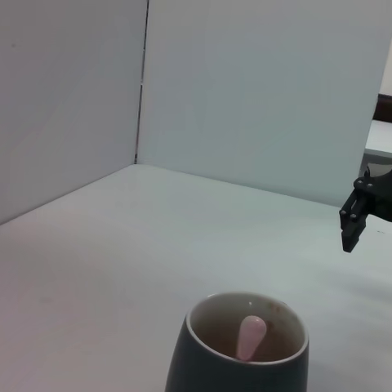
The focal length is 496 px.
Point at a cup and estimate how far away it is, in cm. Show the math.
Pixel: (238, 358)
Edges: (177, 342), (308, 342)
Span in the image = 308 - 177 = 131 px
True span: about 8.1 cm
Distance from the camera = focal length * true span / span in the image = 496 * 8.1 / 131 = 30.7 cm
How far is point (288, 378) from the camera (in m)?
0.292
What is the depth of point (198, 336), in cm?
32.9
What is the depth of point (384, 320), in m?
0.517
